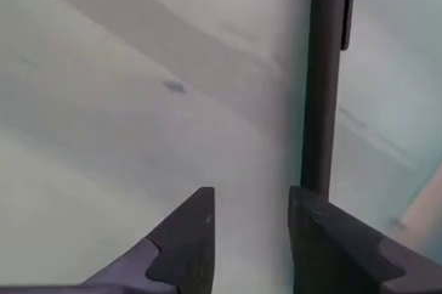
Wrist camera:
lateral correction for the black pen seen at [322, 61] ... right
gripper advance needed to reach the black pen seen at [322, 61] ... 3.2 centimetres
